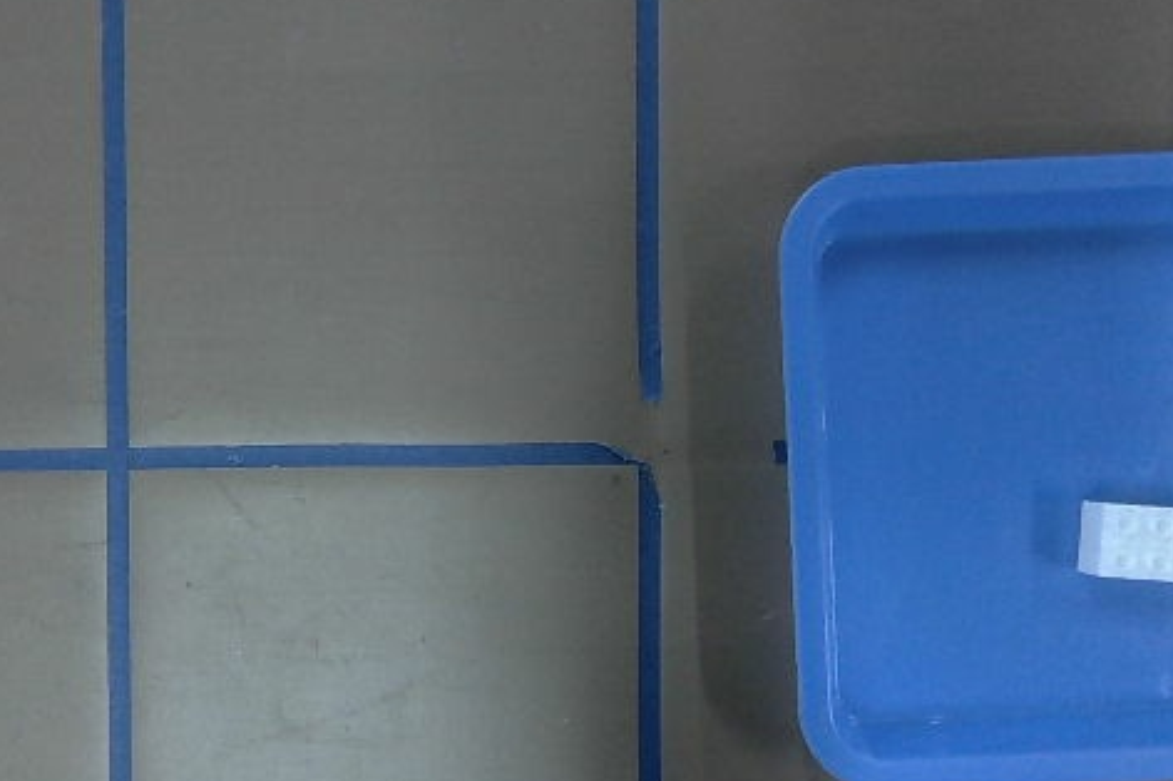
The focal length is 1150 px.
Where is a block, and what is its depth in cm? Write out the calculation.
Position in the image: (1161, 540)
Edges: (1161, 583), (1167, 506)
Span in pixels = sqrt((1167 - 1161)^2 + (583 - 506)^2) = 77 px
Real span: about 3.4 cm
Depth = focal length * real span / span in pixels = 1150 * 3.4 / 77 = 50.8 cm
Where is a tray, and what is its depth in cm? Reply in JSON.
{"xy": [803, 588], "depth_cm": 48.7}
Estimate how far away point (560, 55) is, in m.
0.519
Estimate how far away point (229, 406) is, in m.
0.524
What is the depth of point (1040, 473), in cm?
51.5
